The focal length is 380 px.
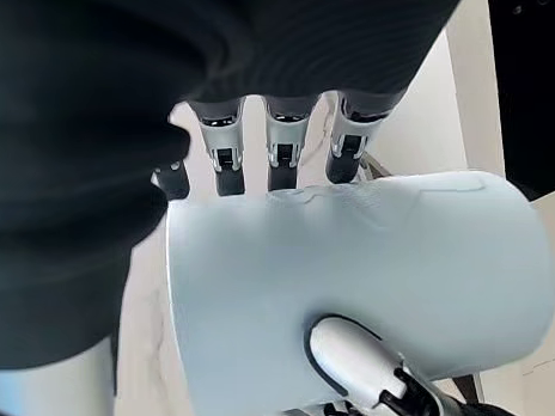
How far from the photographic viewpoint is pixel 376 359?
0.116 m

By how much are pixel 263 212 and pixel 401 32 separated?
7.3 cm

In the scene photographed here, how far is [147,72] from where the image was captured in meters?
0.054

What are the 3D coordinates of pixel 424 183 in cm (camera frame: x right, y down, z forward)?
(5.5, -0.9, 15.1)

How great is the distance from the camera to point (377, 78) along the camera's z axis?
0.093m

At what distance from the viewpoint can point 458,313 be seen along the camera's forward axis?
0.134 metres

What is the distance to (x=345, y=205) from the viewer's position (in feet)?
0.464

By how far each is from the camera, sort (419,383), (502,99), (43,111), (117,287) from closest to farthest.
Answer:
(43,111) → (117,287) → (419,383) → (502,99)

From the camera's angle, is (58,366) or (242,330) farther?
(242,330)

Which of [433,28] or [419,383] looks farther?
[419,383]

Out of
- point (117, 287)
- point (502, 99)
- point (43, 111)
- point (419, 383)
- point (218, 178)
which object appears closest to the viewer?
point (43, 111)

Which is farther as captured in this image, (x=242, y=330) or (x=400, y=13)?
(x=242, y=330)

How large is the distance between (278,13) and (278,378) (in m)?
0.108

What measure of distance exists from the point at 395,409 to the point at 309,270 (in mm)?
51

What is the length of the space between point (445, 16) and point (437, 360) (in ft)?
0.359

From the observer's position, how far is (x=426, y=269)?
0.134m

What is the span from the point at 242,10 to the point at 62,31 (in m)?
0.029

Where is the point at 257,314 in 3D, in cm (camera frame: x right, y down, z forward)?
(-0.7, 3.6, 12.3)

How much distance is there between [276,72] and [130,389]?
90.8 cm

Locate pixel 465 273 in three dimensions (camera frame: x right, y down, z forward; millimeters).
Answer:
(65, 23, 135)

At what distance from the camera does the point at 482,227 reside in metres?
0.140

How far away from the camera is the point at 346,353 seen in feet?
0.380

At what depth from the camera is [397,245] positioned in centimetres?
13.5
